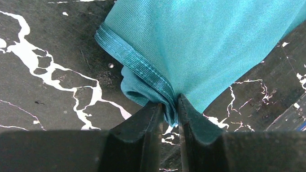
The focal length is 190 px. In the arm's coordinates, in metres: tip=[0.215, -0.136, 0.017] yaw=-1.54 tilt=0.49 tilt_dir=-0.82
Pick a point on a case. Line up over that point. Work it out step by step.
Case: pixel (219, 21)
Going straight down, the gripper lands at: (167, 92)
Gap right in the image: about 0.030 m
Gap up in the image: about 0.057 m
Image right, in the arm's axes = (cos(yaw), sin(yaw)) = (cos(-1.54), sin(-1.54)) = (0.031, -1.000)
Image up, in the arm's axes = (-sin(yaw), cos(yaw)) = (1.000, 0.031)
Move = gap right * image right + gap up * image up = 0.030 * (0.031, -1.000) + 0.057 * (1.000, 0.031) = (0.058, -0.028) m
New position = tip + move = (0.215, -0.136) + (0.058, -0.028) = (0.273, -0.164) m
Distance to move = sqrt(0.058^2 + (-0.028)^2) = 0.064 m
Lined up before moving (within 0.02 m)? 0.064 >= 0.02, so no
